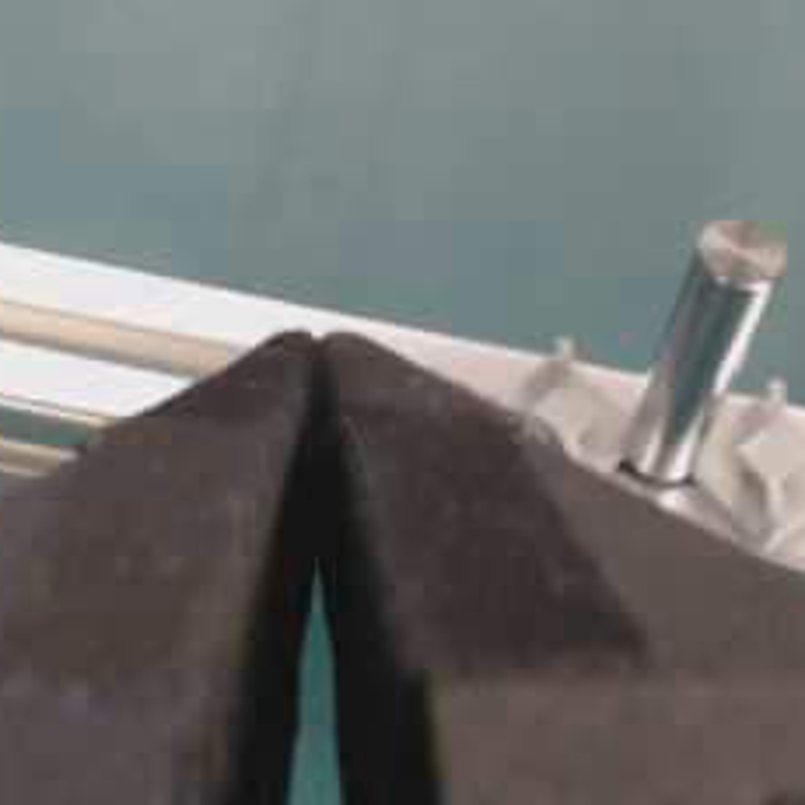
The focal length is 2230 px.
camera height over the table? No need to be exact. The camera is at 31 cm.
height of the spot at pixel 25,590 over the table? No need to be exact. It's 24 cm up.
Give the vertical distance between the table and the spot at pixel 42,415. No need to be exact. It's 2 cm up.
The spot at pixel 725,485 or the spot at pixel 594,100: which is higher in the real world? It's the spot at pixel 725,485.
